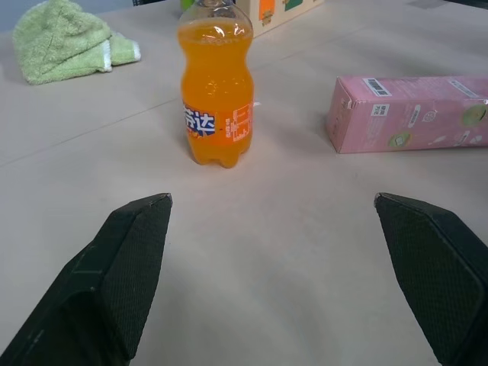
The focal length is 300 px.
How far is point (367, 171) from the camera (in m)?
0.26
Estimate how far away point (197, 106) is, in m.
0.22
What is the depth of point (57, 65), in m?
0.37
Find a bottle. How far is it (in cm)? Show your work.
Pixel: (217, 91)
Edges: (180, 84), (253, 83)
Size in pixels = √((253 - 180)² + (84 - 83)²) = 73 px
Real size ≈ 5.4 cm
Depth = focal length · real size / size in pixels = 300 · 5.4 / 73 = 22.2 cm
